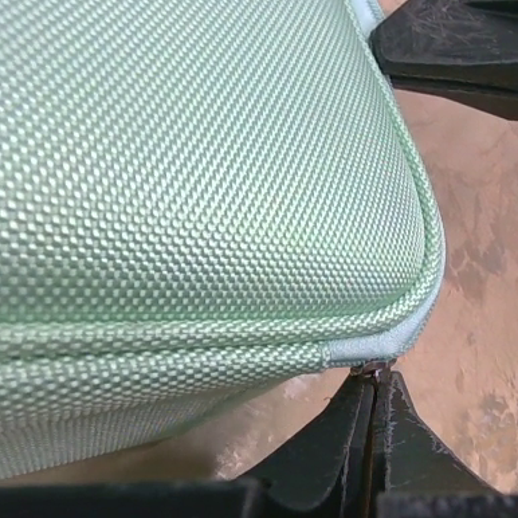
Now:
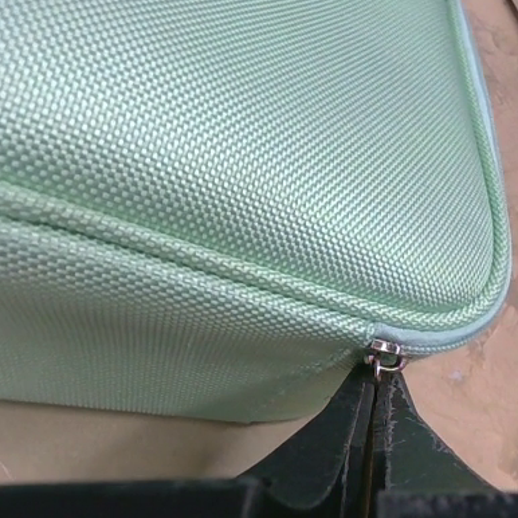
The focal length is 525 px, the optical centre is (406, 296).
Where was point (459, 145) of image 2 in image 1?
[374, 122]
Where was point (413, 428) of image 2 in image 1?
on the gripper
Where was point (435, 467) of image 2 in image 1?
on the gripper
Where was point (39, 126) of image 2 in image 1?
out of view
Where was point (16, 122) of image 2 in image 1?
out of view
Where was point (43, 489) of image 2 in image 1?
on the gripper
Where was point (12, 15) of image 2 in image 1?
out of view
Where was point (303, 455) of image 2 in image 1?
on the gripper
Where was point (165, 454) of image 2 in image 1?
out of view
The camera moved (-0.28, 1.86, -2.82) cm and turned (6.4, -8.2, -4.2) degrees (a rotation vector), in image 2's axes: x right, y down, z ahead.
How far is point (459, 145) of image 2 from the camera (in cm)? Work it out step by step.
In image 1: (374, 122)
Lens distortion: small
With the camera's turn undone = (374, 122) rotated by (-6.4, 8.2, 4.2) degrees = (460, 186)
Disparity in y = 186 - 145 = 41 px
Pixels from centre = 186 - 296 = -110 px
Depth = (focal length * move down - pixels from centre * move ahead) / disparity = (525 * 1.86 - (-110) * (-2.82)) / 41 = (976.5 - 310.2) / 41 = 666.3 / 41 = 16.3 cm
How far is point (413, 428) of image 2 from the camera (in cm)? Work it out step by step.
In image 1: it moves with the camera, so can't triangulate
Depth by eye: about 10.0 cm
